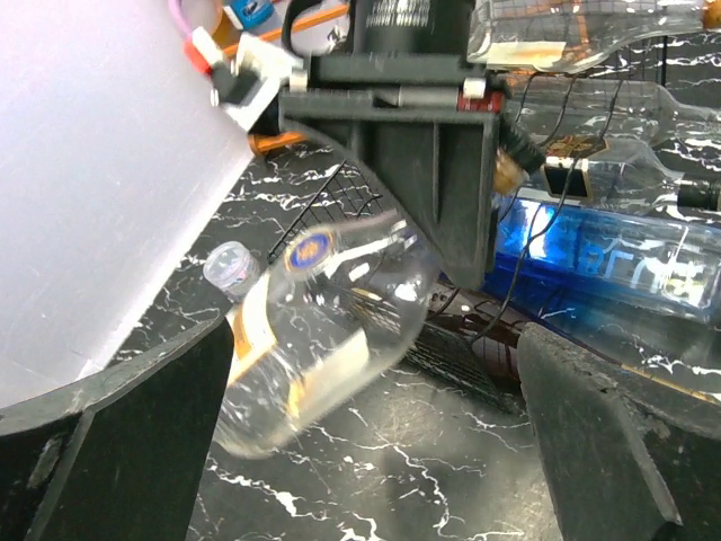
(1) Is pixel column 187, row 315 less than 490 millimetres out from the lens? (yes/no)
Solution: no
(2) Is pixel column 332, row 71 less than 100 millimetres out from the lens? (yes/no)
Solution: no
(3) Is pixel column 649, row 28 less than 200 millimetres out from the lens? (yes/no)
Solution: no
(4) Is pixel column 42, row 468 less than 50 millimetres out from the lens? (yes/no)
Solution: no
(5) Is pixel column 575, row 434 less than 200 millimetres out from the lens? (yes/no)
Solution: yes
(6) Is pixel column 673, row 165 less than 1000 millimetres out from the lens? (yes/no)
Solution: yes
